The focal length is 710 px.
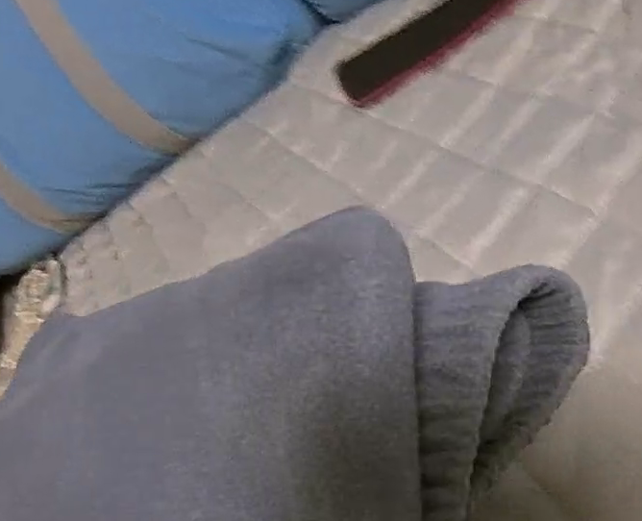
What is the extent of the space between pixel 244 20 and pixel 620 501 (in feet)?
1.557

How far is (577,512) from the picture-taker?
198 mm

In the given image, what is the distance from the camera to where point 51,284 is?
2.663ft

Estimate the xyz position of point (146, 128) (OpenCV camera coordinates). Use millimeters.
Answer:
(-165, -127, 660)

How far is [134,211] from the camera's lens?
0.723 metres

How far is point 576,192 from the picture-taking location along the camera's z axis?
0.278m

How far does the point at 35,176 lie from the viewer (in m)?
0.732

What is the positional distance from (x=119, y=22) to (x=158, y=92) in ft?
0.245

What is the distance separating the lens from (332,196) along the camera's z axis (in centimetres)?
43.1

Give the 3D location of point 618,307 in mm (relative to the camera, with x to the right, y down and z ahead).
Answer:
(101, 14, 229)

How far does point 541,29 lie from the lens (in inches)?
14.16

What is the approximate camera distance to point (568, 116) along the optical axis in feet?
1.009

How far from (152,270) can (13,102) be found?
255 millimetres

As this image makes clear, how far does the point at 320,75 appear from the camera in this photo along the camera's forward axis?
524 millimetres

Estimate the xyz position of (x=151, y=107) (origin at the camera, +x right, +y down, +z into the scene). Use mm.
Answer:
(-155, -143, 638)

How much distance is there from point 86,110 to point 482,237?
0.476 metres

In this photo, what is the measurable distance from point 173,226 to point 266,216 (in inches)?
6.93

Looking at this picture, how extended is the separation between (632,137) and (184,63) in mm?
421
